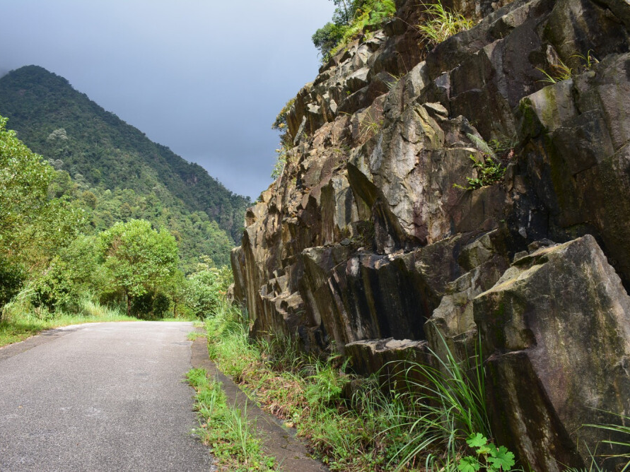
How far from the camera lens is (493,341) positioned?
2781 millimetres

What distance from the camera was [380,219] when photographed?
16.9 ft

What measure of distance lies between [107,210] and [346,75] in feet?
199

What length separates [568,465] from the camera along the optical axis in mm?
2365

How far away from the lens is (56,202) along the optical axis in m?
12.6

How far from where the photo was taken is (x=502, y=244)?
11.8 feet

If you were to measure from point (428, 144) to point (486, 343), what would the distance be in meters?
2.74

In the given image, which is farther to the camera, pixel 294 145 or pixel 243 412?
pixel 294 145

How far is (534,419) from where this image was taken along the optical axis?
8.22ft

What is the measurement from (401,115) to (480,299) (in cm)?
302

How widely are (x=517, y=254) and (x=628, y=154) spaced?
37.3 inches

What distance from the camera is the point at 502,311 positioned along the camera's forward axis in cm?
270

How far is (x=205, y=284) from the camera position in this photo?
88.5 ft

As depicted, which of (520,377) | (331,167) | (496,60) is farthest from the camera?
(331,167)

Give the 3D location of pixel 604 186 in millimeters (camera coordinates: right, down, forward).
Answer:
(1939, -329, 2847)

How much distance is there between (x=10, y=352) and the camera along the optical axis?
26.4 ft

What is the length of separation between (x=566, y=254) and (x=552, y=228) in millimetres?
677

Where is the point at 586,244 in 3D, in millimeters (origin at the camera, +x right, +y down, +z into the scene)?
(1682, 50, 2633)

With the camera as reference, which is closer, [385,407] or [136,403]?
[385,407]

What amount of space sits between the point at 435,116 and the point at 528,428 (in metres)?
3.65

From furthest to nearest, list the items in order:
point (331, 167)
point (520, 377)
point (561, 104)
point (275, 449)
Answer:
point (331, 167)
point (275, 449)
point (561, 104)
point (520, 377)

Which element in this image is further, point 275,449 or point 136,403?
point 136,403

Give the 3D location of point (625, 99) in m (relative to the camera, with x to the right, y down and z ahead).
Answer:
(2.19, -0.96, 2.99)
